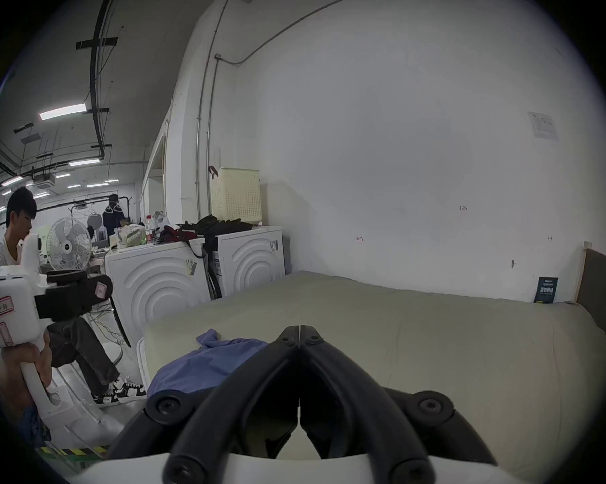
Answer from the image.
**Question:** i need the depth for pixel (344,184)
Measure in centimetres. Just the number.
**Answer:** 123.9

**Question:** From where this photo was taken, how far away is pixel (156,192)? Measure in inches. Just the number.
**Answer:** 157.7

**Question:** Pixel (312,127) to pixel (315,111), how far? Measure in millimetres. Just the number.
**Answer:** 143

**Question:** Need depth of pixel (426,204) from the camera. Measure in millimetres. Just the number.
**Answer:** 923

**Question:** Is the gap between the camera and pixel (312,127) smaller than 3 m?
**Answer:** yep

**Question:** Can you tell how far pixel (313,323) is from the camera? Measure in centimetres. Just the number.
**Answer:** 71.4

